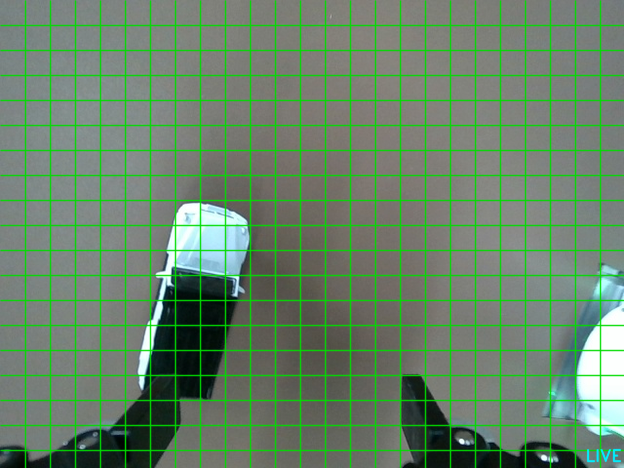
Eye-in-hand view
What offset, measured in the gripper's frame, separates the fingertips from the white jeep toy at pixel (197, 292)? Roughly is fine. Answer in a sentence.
Your fingertips get to the white jeep toy at pixel (197, 292) if you move the hand 6cm to the left, 2cm up and 7cm forward.
